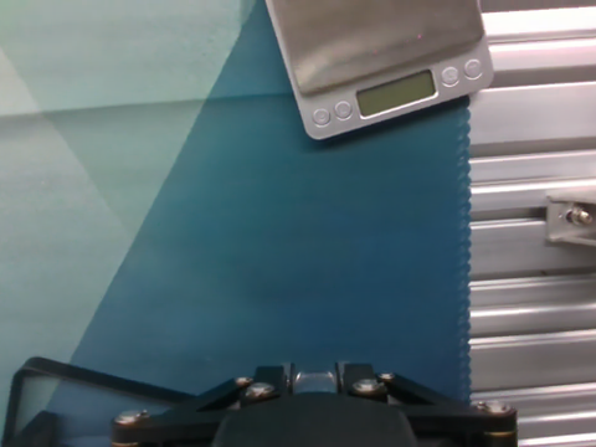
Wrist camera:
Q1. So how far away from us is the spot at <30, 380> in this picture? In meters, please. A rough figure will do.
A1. Approximately 0.36m

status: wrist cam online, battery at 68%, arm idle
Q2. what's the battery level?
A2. 68%

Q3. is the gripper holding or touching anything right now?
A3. Nothing that I can see

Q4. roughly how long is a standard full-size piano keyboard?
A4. About 1.2 m

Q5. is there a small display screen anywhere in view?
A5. Yes, there's a small display screen in view.

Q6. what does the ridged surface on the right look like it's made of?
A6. Silvery metal, probably aluminum

